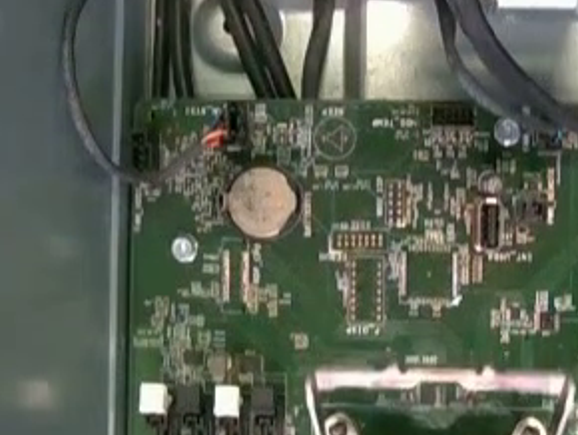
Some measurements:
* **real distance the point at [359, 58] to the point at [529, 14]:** 0.100 meters.
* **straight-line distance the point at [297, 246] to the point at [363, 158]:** 0.032 meters.
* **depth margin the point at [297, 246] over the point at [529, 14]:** 0.087 meters.
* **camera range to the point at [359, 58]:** 0.244 meters.
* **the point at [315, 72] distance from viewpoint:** 0.245 meters.
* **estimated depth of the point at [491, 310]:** 0.227 meters.
